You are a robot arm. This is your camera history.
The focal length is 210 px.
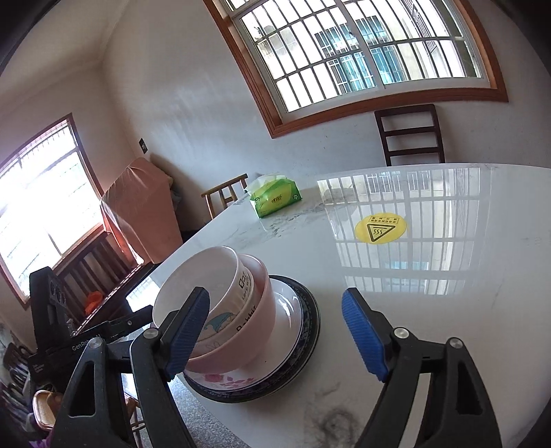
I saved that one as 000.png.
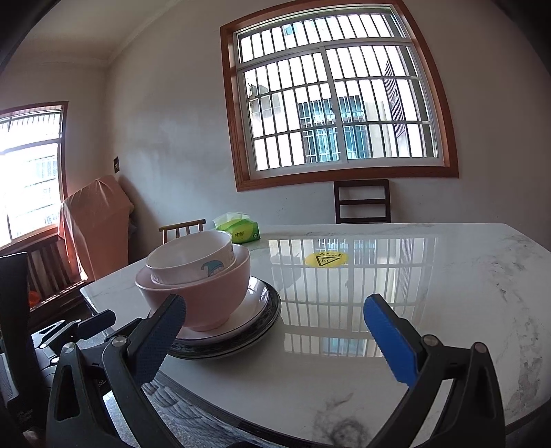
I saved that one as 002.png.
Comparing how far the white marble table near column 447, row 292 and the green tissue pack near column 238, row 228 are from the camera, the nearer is the white marble table.
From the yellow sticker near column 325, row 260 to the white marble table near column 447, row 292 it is twenty-seven centimetres.
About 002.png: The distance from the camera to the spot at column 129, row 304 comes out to thirty-four centimetres.
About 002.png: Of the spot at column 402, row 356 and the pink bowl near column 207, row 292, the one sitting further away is the pink bowl near column 207, row 292.
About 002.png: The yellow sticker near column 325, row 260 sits forty-six centimetres from the camera.
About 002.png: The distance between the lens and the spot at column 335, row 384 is sixteen centimetres.
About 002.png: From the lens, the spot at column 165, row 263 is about twenty-four centimetres away.
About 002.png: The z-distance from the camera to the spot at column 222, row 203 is one hundred fifty-nine centimetres.
